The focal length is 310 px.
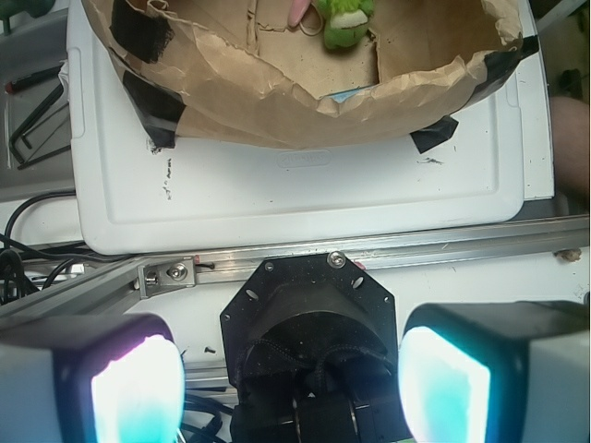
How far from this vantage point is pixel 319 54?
0.875ft

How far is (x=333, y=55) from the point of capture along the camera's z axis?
267 millimetres

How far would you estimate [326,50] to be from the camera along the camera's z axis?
0.267m

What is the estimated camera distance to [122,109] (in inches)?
10.89

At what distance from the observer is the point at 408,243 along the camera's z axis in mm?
282

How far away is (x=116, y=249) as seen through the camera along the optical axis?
10.90 inches

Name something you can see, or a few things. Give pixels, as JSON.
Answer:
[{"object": "green animal", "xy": [343, 19]}]

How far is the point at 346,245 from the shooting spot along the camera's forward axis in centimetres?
28.1

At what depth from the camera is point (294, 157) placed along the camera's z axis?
278mm
